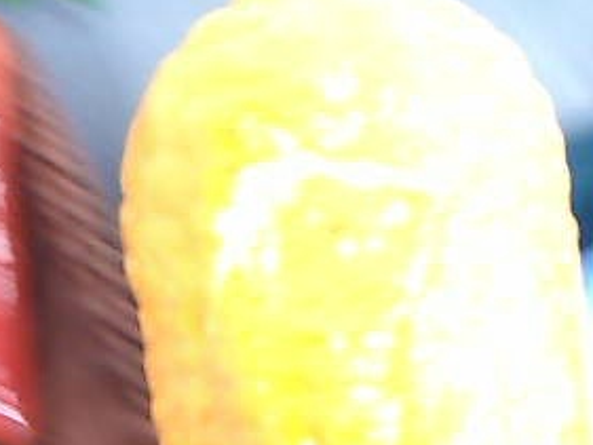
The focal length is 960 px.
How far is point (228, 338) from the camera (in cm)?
8.0
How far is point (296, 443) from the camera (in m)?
0.078
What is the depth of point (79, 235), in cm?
31.2
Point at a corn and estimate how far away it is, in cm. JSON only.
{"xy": [374, 403], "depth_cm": 7.8}
